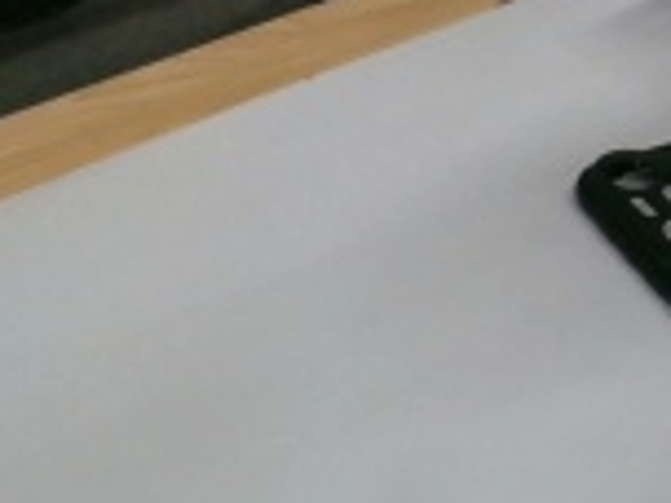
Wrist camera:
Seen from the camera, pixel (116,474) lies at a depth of 27.2 centimeters.
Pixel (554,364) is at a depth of 29.2 centimeters.
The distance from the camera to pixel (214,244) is 34.7 centimeters.
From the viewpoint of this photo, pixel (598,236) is 33.6 centimeters away.
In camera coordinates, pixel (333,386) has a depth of 29.1 centimeters.
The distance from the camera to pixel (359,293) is 32.3 centimeters.
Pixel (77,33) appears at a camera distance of 187.1 centimeters.
